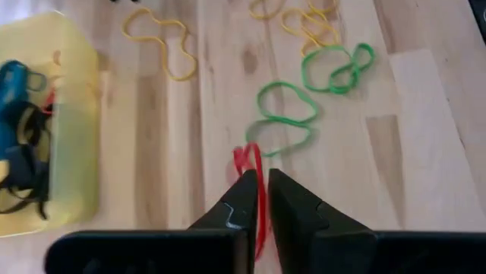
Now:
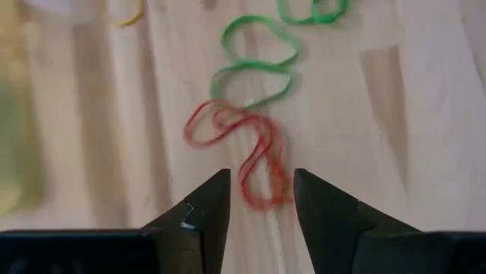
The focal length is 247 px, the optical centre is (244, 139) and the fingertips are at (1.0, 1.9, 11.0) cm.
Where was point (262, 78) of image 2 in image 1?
[287, 131]
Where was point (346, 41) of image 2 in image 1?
[355, 108]
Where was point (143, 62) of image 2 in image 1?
[193, 109]
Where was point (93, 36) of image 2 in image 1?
[154, 86]
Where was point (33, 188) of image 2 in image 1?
[91, 203]
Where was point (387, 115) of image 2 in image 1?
[387, 170]
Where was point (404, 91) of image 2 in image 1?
[401, 152]
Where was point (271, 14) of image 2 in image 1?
[297, 82]
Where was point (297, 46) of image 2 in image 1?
[316, 108]
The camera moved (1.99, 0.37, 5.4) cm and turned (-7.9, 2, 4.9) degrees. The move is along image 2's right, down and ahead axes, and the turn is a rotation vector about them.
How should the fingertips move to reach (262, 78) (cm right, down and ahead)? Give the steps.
Same point in image 1: (287, 131)
Lens distortion: small
Corrected for the turn = (287, 131) rotated by (7.9, -2, -4.9) degrees = (276, 93)
Parallax in y = 93 − 78 = 15 px
Pixels from centre = 93 − 139 = -46 px
Depth = (focal length × move down − pixels from centre × move ahead) ÷ parallax = (247 × 0.37 − (-46) × 5.4) ÷ 15 = (91.39 − (-248.4)) ÷ 15 = 339.79 ÷ 15 = 22.7 cm
Right of the camera = (x − centre x) × depth ÷ focal length = (262 − 244) × 22.7 ÷ 247 = 1.7 cm
Down from the camera = (y − centre y) × depth ÷ focal length = (78 − 139) × 22.7 ÷ 247 = -5.6 cm
From the fingertips = (right, down, depth) − fingertips = (1.7, -5.6, 22.7) − (1.0, 1.9, 11.0) = (0.7, -7.5, 11.7) cm
If I closed now, would that point be between the fingertips? no
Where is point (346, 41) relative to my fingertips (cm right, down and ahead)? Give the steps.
Same point in image 1: (355, 108)
Lens distortion: small
Corrected for the turn = (355, 108) rotated by (7.9, -2, -4.9) degrees = (343, 64)
Parallax in y = 64 − 41 = 23 px
Pixels from centre = 64 − 139 = -75 px
Depth = (focal length × move down − pixels from centre × move ahead) ÷ parallax = (247 × 0.37 − (-75) × 5.4) ÷ 23 = (91.39 − (-405)) ÷ 23 = 496.39 ÷ 23 = 21.6 cm
Right of the camera = (x − centre x) × depth ÷ focal length = (346 − 244) × 21.6 ÷ 247 = 8.9 cm
Down from the camera = (y − centre y) × depth ÷ focal length = (41 − 139) × 21.6 ÷ 247 = -8.6 cm
From the fingertips = (right, down, depth) − fingertips = (8.9, -8.6, 21.6) − (1.0, 1.9, 11.0) = (7.9, -10.5, 10.6) cm
If I closed now, would that point be between the fingertips? no
